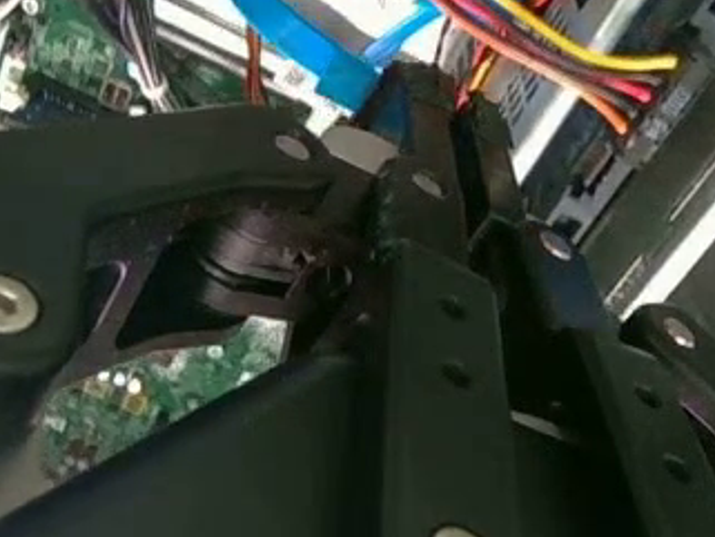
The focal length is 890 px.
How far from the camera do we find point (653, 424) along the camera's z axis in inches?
3.51

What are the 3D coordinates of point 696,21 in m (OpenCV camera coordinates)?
(0.062, -0.045, 0.156)

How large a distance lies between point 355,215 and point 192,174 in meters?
0.03

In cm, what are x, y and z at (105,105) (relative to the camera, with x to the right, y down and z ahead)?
(-9.2, -6.0, 32.2)

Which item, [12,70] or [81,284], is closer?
[81,284]

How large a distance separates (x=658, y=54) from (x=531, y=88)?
1.72 inches

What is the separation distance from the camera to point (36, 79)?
1.052 ft

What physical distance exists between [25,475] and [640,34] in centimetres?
14.0

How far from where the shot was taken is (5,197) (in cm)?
8.0

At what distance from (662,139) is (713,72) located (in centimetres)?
1.5

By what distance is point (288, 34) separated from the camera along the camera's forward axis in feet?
0.52

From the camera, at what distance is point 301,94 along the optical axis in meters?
0.28

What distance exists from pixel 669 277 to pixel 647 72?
48 millimetres

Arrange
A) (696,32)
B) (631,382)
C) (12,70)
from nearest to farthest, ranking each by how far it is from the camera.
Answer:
1. (631,382)
2. (696,32)
3. (12,70)

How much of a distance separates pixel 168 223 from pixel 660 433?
55mm

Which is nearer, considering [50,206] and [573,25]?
[50,206]

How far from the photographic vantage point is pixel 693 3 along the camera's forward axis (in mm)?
156

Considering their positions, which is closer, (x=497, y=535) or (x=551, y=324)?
(x=497, y=535)

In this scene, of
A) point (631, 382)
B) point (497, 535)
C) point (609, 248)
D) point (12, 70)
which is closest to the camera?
point (497, 535)

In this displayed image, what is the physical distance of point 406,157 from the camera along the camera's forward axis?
129 millimetres

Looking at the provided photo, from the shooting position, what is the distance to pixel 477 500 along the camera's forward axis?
70 millimetres

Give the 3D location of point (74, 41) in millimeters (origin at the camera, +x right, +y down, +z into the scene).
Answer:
(-102, -82, 315)

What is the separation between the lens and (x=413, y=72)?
151mm
